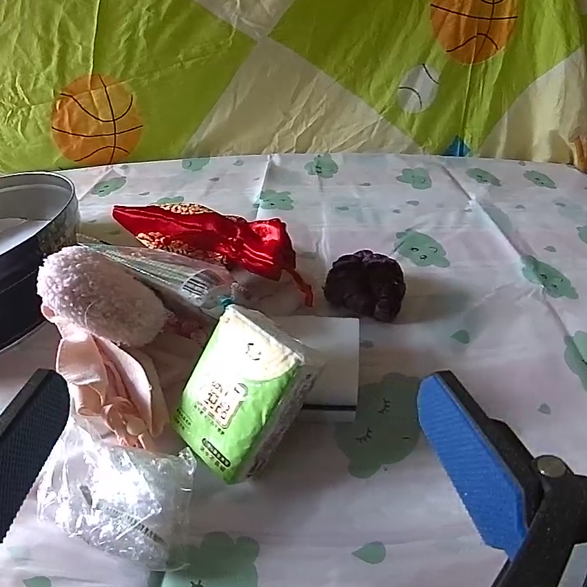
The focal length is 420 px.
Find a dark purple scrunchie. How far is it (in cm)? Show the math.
Pixel: (366, 282)
Opposite edges: (329, 272), (404, 295)
Span in the image = √((404 - 329)² + (295 - 272)²) = 78 px
Real span ≈ 5.2 cm
Depth = focal length × real span / span in the image = 420 × 5.2 / 78 = 28.0 cm
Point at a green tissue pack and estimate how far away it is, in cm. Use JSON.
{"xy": [251, 378], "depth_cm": 17.0}
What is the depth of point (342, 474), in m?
0.174
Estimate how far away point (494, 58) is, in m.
0.461
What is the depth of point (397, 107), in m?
0.528
